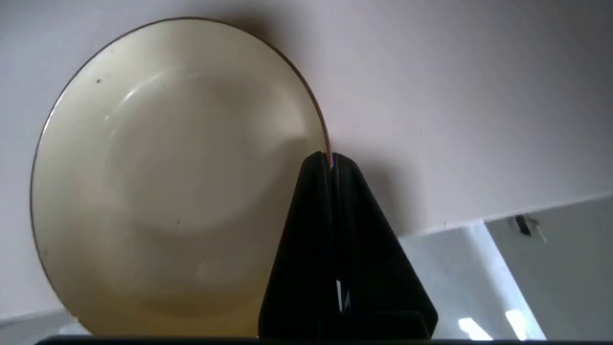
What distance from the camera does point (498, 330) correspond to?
489mm

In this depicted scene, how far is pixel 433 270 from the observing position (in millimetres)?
520

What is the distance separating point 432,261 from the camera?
1.713 ft

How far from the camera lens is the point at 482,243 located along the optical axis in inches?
20.02

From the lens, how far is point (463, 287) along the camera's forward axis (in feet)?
1.665

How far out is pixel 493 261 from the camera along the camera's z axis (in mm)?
503

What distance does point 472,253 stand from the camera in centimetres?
50.9
